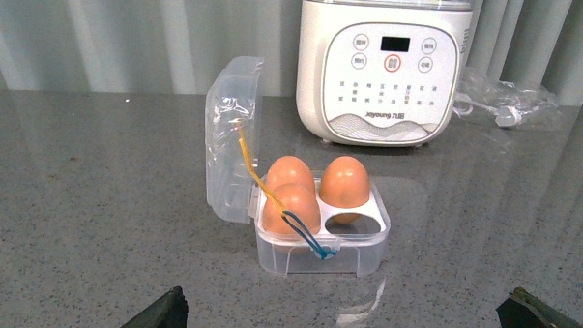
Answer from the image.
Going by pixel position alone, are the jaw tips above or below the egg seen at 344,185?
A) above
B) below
B)

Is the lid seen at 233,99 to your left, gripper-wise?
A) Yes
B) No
A)

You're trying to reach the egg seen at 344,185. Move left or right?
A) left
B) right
B)

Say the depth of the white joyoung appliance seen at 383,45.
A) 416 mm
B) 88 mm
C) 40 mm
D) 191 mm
A)

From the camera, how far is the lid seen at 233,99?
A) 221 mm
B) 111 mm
A)

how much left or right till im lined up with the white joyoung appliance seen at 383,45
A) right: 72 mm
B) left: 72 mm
A)

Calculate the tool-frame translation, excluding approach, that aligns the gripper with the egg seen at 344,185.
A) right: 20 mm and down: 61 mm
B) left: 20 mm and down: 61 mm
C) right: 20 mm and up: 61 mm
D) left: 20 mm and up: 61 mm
A)

